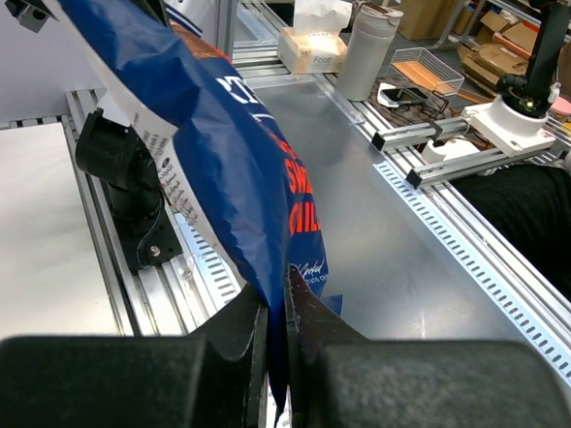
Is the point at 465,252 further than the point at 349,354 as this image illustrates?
Yes

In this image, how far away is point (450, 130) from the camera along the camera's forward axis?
0.816 m

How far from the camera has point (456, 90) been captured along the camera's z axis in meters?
1.928

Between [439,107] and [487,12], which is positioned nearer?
[439,107]

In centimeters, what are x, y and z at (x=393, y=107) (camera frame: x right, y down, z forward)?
(31.7, -31.5, 111.8)

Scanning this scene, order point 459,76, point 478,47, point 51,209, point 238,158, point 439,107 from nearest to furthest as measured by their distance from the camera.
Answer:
point 238,158, point 51,209, point 439,107, point 459,76, point 478,47

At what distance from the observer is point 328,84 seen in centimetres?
87.6

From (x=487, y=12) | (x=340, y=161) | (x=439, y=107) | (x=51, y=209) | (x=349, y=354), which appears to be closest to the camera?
(x=349, y=354)

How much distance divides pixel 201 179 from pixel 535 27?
3.775m

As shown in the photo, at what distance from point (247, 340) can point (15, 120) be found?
0.754 meters

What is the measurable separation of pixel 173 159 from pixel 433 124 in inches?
31.38

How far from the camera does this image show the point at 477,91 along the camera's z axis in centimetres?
296.2

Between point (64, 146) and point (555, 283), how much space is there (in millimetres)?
980

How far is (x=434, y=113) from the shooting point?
1140 millimetres

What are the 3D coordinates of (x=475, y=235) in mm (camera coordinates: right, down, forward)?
(324, 37, 640)

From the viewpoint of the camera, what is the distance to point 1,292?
42.7 centimetres

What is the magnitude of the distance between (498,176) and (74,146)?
0.817 metres

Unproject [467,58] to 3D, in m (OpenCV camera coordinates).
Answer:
(1.494, -1.275, 3.107)

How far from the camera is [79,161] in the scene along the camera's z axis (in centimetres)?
42.4

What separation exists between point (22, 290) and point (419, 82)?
6.173 ft

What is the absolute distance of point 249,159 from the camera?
11.1 centimetres

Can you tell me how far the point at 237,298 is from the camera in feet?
0.340

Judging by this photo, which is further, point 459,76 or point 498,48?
point 498,48
